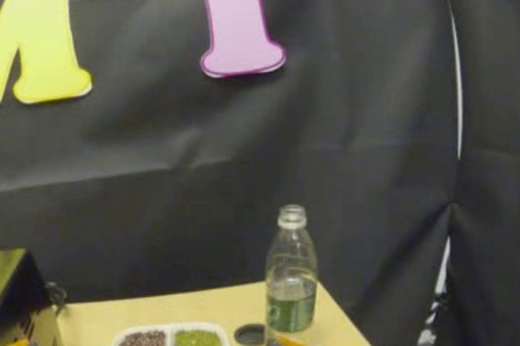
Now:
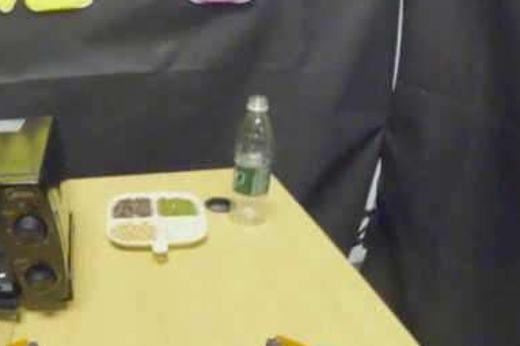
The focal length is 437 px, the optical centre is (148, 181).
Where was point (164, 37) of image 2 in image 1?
[182, 124]
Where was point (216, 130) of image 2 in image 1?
[253, 235]
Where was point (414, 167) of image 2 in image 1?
[490, 244]
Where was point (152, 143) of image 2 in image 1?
[179, 249]
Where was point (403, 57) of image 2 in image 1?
[467, 114]
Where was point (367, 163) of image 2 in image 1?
[434, 247]
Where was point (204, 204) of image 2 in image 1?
[232, 336]
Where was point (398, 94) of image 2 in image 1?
[465, 160]
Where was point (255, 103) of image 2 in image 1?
[289, 216]
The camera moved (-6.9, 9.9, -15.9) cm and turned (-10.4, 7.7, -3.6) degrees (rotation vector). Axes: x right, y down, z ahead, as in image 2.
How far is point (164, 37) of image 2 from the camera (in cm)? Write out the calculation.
In image 1: (182, 124)
Lens distortion: too large to triangulate
Depth ≈ 94.4 cm
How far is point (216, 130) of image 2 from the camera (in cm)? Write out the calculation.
In image 1: (253, 235)
Lens distortion: too large to triangulate
Depth ≈ 102.4 cm
